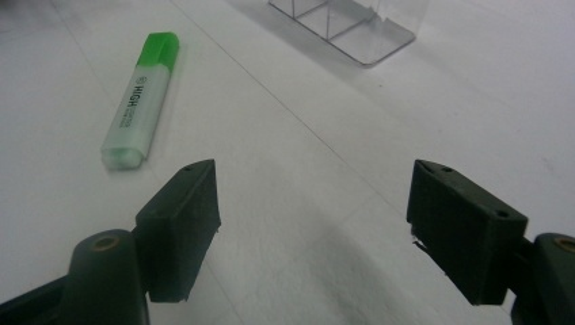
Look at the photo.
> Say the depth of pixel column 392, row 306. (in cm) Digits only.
13.3
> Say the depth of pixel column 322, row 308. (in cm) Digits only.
13.4
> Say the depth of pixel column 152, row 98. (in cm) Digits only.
19.5
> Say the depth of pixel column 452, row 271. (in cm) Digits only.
8.0
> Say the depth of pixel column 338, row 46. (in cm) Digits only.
23.0
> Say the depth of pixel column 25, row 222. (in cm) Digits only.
16.2
